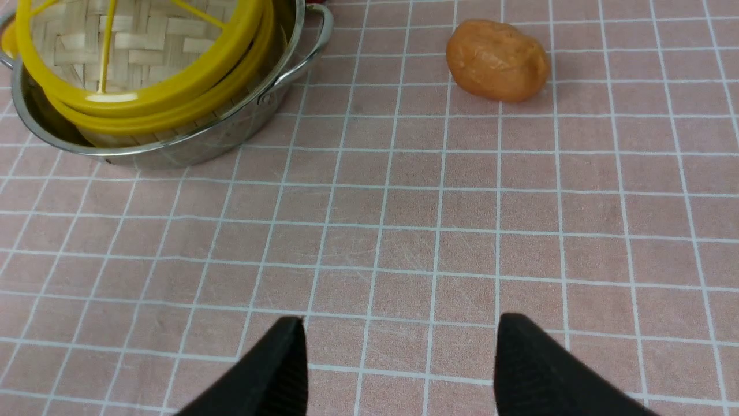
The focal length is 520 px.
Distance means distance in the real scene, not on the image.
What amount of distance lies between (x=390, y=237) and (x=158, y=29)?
0.874ft

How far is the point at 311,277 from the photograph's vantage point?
1.401 feet

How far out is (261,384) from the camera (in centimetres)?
8.6

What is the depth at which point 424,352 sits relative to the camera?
1.258 ft

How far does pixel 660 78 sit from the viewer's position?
47.6cm

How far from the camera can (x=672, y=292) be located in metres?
0.380

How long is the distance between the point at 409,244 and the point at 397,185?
59 mm

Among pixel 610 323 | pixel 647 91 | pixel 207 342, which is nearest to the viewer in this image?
pixel 610 323

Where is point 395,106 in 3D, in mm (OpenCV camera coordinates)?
(14, -107, 505)

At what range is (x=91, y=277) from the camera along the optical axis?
458 mm

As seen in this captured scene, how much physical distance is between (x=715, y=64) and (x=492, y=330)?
325 mm

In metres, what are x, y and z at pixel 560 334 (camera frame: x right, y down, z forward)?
(0.129, 0.084, 0.376)

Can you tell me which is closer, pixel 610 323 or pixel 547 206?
pixel 610 323

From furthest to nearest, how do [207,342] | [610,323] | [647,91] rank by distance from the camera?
[647,91] → [207,342] → [610,323]

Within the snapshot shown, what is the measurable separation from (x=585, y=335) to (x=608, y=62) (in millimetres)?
269

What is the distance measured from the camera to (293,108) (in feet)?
1.717

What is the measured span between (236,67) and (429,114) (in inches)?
7.00

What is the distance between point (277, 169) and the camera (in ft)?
1.601

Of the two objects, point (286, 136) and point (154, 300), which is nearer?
point (154, 300)

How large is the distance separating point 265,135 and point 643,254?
1.139 feet

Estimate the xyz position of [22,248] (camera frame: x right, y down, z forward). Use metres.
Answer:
(-0.330, 0.028, 0.485)

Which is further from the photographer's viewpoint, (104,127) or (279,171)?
(279,171)

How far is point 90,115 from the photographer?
1.398 feet
